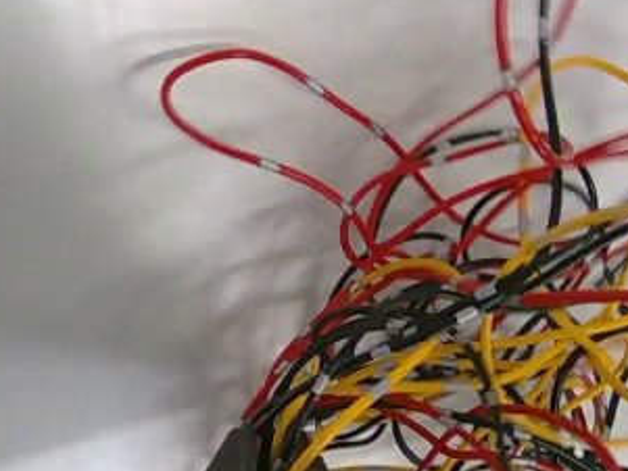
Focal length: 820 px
(1) Estimate the true distance between the spot at pixel x=130, y=51 and the spot at pixel x=201, y=426. Answer in a sentence.
Solution: That's roughly 7.0 cm.
(2) Hey, which is nearer the camera, the spot at pixel x=201, y=426 or the spot at pixel x=130, y=51? Tell me briefly.
Solution: Closer: the spot at pixel x=130, y=51
(3) How far is the spot at pixel x=245, y=461 from the spot at pixel x=476, y=413? Tell me briefly.
Solution: About 5.5 cm, straight-line.
(4) How much greater is the camera distance to the spot at pixel x=476, y=413 than to the spot at pixel x=245, y=461? Tell me briefly.
Solution: Roughly 3.6 cm farther from the camera.
(5) Can you see whether the spot at pixel x=478, y=238 or the spot at pixel x=142, y=138 is farther from the camera? Answer in a sentence.
Solution: The spot at pixel x=478, y=238 is more distant.
(6) Find the distance between the spot at pixel x=560, y=359 and the camera. Answer in a sentence.
Solution: The camera is 16.1 cm from the spot at pixel x=560, y=359.
